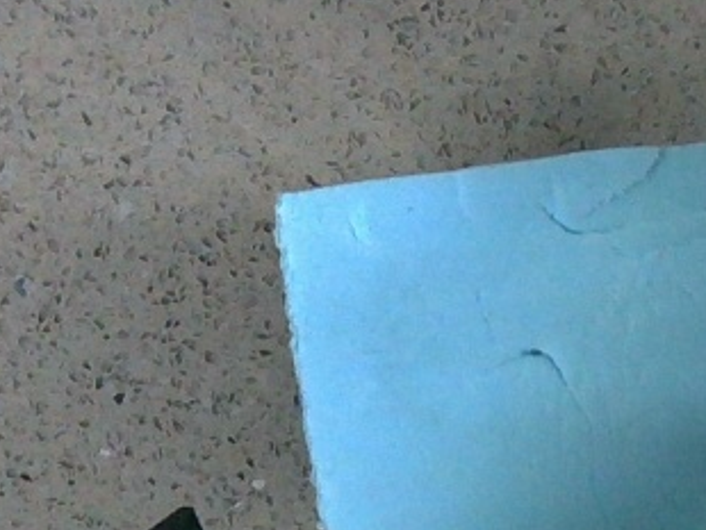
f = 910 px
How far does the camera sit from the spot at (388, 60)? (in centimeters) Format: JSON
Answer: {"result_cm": 21.2}
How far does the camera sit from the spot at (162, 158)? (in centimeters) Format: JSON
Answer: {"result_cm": 21.7}
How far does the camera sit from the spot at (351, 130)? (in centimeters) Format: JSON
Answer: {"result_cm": 21.1}
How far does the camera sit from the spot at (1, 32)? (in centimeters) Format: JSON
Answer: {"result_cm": 22.6}
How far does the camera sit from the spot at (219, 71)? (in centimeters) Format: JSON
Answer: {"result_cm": 21.8}
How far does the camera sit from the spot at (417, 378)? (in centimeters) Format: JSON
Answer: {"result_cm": 8.3}
